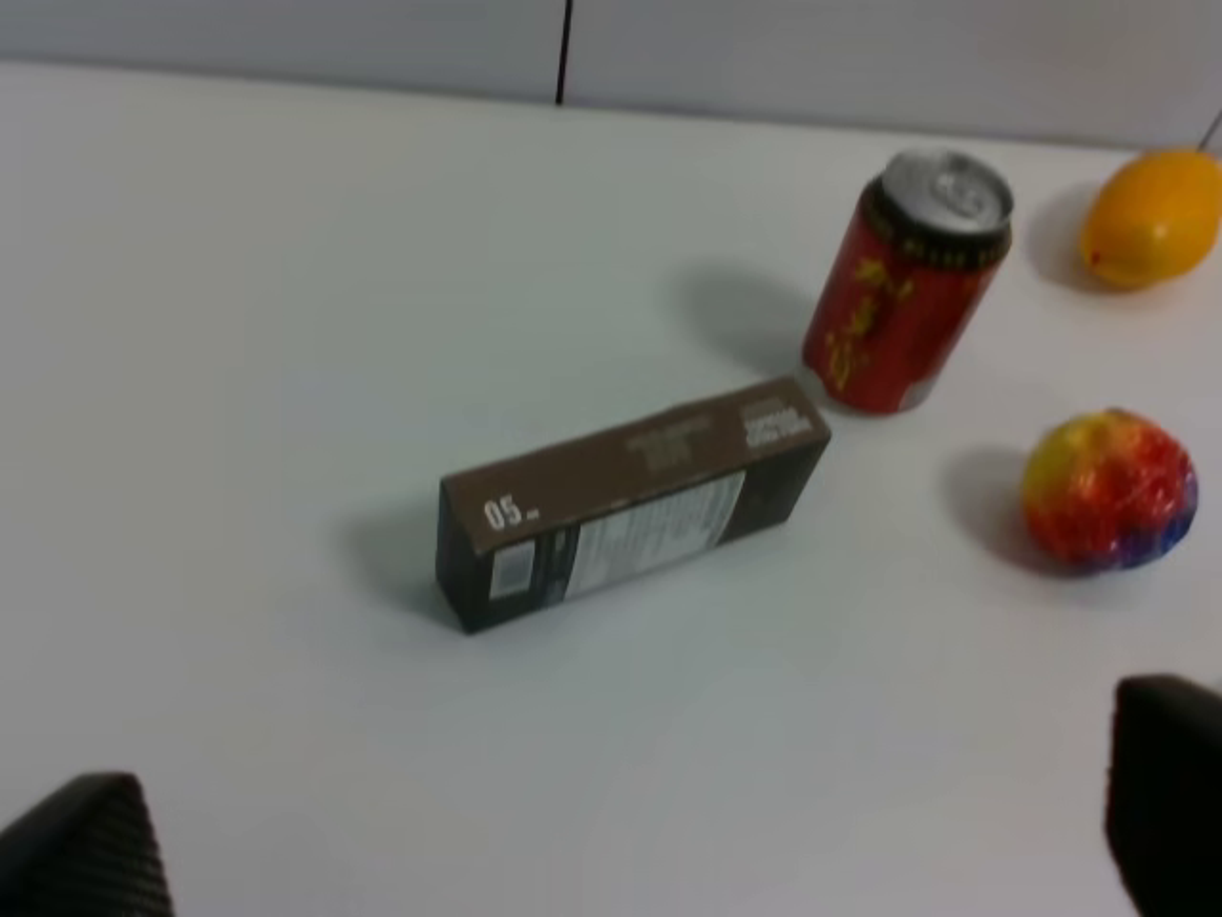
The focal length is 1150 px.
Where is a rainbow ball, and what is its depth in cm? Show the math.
Location: (1110, 482)
Endpoints: (1091, 415), (1126, 566)
Span in the image = sqrt((1126 - 1091)**2 + (566 - 415)**2) = 155 px
Actual span ~ 6.2 cm
Depth = focal length * actual span / span in the image = 1150 * 6.2 / 155 = 46.0 cm
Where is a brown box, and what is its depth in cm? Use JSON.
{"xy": [545, 526], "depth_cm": 39.0}
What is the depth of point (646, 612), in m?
0.45
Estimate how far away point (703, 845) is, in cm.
39.7
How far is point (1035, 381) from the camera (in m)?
0.57
